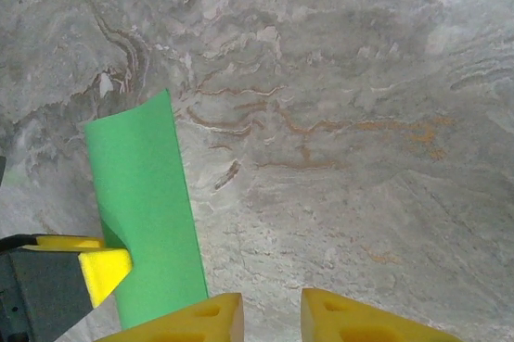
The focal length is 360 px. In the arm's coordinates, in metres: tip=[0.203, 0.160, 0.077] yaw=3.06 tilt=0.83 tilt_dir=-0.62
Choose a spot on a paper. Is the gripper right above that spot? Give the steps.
Paper: at (147, 209)
Spot straight below the gripper: (383, 254)
Gap right in the image: about -0.164 m
Gap up in the image: about 0.003 m
Image right, in the arm's axes = (cos(yaw), sin(yaw)) = (cos(3.06), sin(3.06)) = (-0.997, 0.082)
Image up, in the arm's axes = (-sin(yaw), cos(yaw)) = (-0.082, -0.997)
Move = gap right * image right + gap up * image up = -0.164 * (-0.997, 0.082) + 0.003 * (-0.082, -0.997) = (0.163, -0.016) m
Goal = tip + move = (0.203, 0.160) + (0.163, -0.016) = (0.366, 0.144) m
Distance to move = sqrt(0.163^2 + (-0.016)^2) = 0.164 m
Lined up (within 0.02 m)? 0.164 >= 0.02, so no
